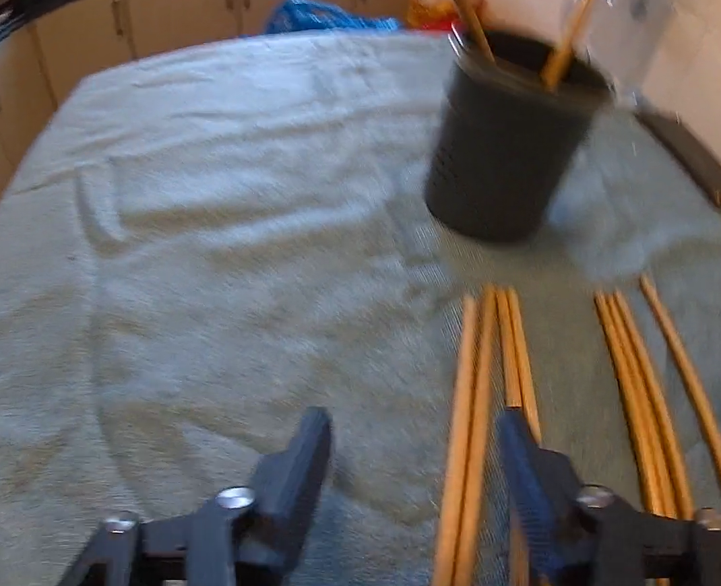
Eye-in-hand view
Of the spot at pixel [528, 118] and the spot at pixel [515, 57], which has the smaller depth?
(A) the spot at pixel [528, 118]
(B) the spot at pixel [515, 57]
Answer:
A
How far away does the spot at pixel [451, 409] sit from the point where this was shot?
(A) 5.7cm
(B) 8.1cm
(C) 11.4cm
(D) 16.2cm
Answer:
D
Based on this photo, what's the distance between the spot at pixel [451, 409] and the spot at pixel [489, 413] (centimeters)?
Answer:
1.6cm
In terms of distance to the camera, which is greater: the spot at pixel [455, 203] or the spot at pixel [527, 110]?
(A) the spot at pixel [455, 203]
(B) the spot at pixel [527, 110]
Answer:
A
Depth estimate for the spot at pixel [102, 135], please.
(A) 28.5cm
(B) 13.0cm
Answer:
A
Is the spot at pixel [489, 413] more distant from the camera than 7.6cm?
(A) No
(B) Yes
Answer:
B
